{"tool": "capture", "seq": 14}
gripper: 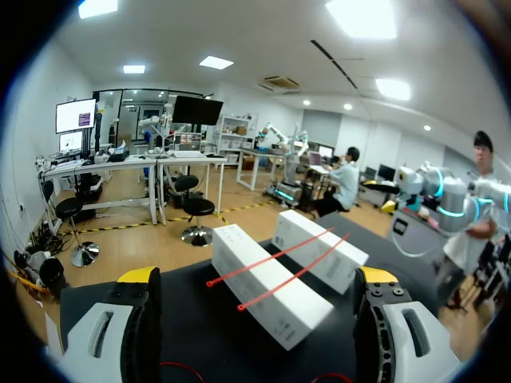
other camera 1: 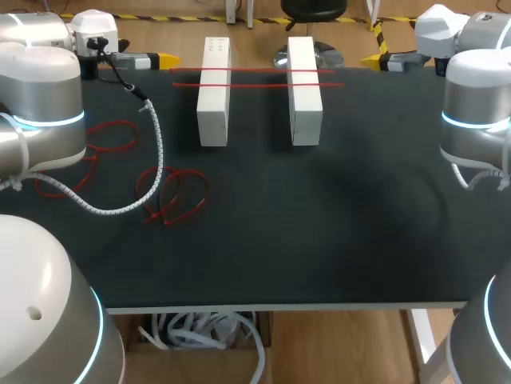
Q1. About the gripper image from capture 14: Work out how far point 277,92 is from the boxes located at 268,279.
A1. 5.30 m

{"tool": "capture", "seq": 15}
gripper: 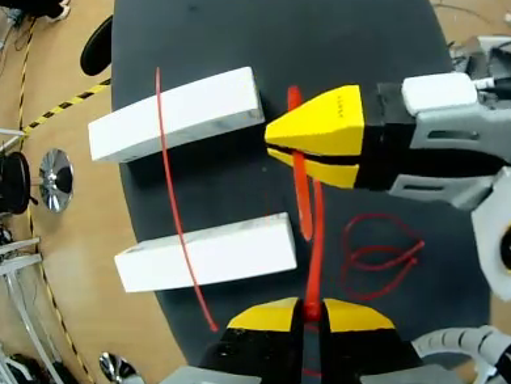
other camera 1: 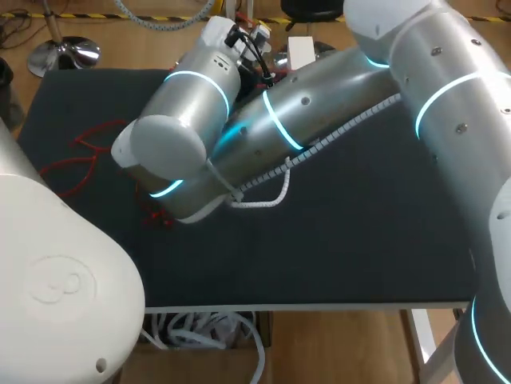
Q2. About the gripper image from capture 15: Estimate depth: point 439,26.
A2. 0.40 m

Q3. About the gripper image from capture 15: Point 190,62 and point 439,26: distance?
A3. 0.51 m

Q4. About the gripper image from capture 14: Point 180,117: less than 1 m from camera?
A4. no

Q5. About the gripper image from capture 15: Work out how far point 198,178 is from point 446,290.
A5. 0.53 m

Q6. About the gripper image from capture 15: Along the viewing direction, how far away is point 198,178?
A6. 0.48 m

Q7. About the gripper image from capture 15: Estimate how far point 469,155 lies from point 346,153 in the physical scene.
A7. 0.06 m

